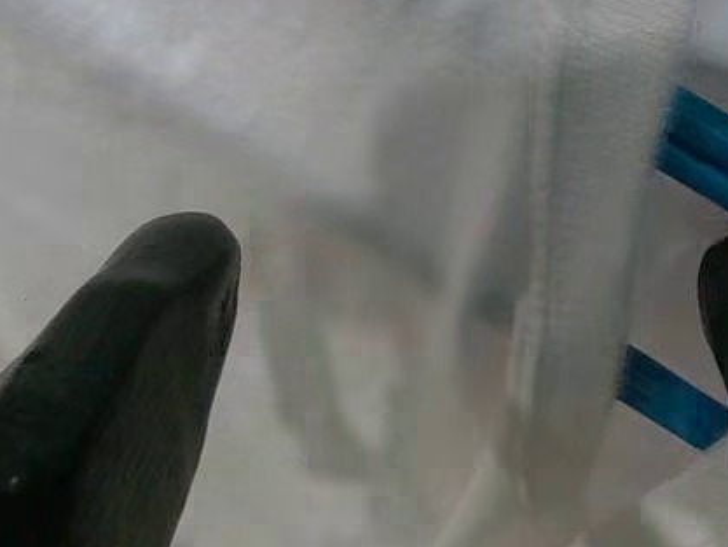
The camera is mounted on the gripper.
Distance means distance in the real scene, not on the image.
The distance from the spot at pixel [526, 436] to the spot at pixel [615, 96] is 7.2 cm.
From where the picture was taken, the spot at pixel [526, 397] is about 12.2 cm away.
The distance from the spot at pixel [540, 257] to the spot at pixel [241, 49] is 6.3 cm.
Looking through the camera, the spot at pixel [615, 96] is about 7.9 cm away.
